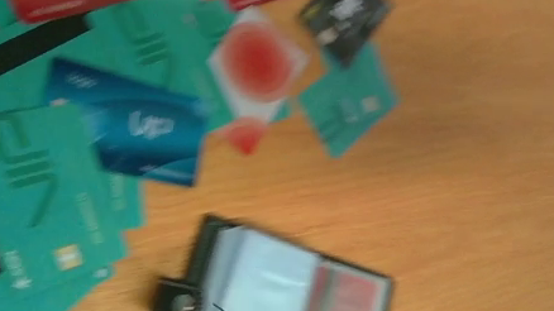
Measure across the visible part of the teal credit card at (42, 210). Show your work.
True size ≈ 8.6 cm
Edge pixels: (11, 112), (65, 281)
Apparent size = sqrt((65 - 11)^2 + (281 - 112)^2) = 177 px
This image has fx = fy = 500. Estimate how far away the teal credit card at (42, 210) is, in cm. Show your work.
Distance = focal length * true size / apparent size = 500 * 8.6 / 177 = 24.3 cm
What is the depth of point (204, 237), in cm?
28.8
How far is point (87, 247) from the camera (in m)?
0.249
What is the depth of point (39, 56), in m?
0.246
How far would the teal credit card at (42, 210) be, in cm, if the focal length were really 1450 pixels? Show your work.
Distance = focal length * true size / apparent size = 1450 * 8.6 / 177 = 70.5 cm
